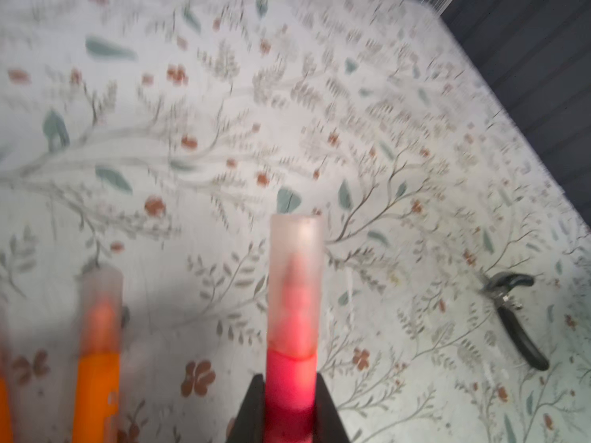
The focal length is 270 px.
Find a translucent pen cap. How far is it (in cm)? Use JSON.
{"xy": [99, 293], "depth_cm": 12.9}
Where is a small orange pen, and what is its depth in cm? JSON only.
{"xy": [96, 397], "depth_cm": 10.6}
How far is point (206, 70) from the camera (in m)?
0.218
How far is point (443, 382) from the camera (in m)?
0.198
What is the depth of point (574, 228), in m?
0.426
